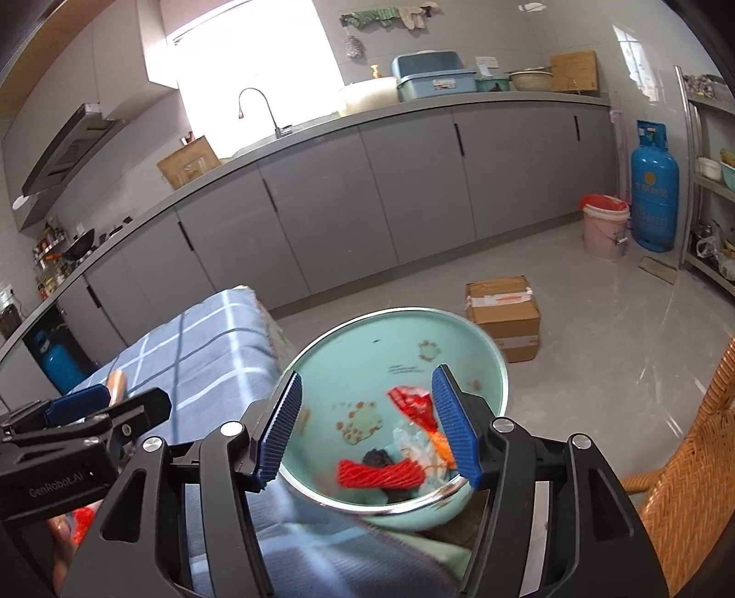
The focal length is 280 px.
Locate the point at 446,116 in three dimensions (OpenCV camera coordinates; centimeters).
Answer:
(34.0, -76.3, 95.6)

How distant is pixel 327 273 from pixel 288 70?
1.219m

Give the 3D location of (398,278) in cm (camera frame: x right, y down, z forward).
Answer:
(16.4, -10.7, 132.9)

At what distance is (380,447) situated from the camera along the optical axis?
1.234 feet

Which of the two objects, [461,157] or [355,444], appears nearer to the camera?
[355,444]

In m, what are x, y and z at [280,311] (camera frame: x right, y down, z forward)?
(-0.400, 0.047, 1.321)

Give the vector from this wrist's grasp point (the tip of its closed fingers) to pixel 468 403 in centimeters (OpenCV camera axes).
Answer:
(3.5, -0.1, -4.0)

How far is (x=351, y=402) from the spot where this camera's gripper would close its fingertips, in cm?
24.1

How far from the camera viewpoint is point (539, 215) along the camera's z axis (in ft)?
4.059

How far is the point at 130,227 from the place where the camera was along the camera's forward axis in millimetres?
958

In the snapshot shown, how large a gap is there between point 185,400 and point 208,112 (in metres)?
1.692

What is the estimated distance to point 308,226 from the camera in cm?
113.2

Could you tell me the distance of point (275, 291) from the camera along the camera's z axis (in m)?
1.259

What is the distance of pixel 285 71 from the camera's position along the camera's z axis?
1173 mm

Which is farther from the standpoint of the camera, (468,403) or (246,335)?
(246,335)

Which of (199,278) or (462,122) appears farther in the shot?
(199,278)

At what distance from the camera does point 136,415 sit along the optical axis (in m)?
0.086

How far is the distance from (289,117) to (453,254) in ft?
3.867

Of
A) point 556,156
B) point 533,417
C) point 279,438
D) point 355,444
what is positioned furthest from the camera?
point 556,156

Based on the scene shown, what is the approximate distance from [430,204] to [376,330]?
3.228 feet

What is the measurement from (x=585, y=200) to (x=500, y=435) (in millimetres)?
1425

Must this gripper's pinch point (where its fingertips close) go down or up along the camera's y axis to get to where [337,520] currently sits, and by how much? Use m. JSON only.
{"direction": "down", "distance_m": 0.132}

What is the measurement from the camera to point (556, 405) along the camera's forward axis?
0.582m

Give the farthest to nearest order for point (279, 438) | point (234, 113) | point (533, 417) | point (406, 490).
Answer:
point (234, 113) > point (533, 417) > point (406, 490) > point (279, 438)

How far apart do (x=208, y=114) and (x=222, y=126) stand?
0.134 metres

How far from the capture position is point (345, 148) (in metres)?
0.990

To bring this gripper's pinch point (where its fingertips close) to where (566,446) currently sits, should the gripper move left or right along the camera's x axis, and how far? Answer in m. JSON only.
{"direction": "right", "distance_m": 0.060}
